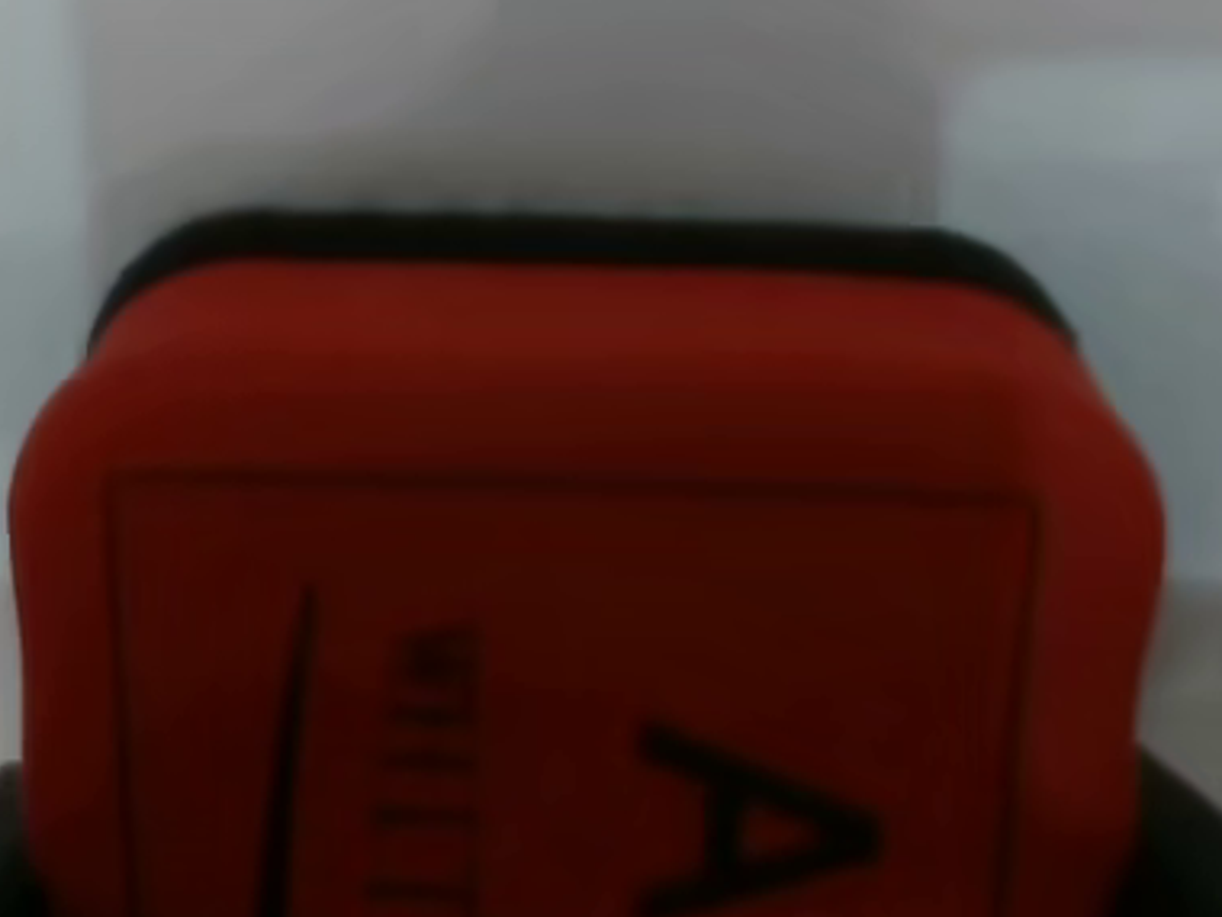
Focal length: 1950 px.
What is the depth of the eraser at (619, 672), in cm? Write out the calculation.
Physical span ~ 5.3 cm
Edge pixels: (24, 672), (1143, 672)
Span in pixels = 1143 - 24 = 1119 px
Distance = focal length * physical span / span in pixels = 1950 * 5.3 / 1119 = 9.2 cm
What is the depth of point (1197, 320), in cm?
10.2
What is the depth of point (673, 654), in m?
0.09
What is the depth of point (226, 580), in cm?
9.2
